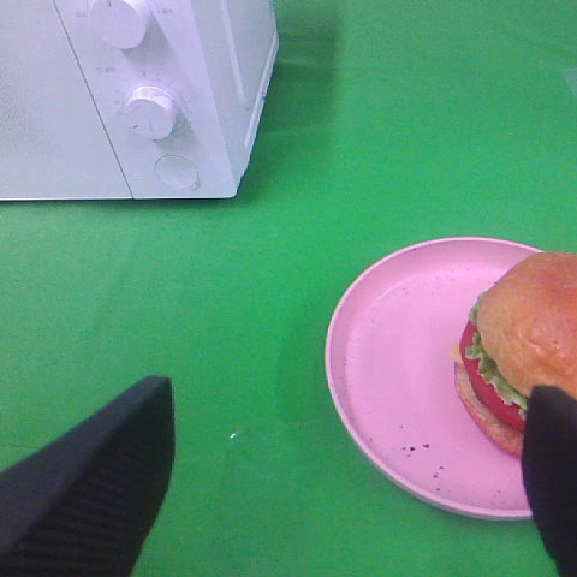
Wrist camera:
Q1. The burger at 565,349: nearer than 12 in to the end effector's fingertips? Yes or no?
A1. yes

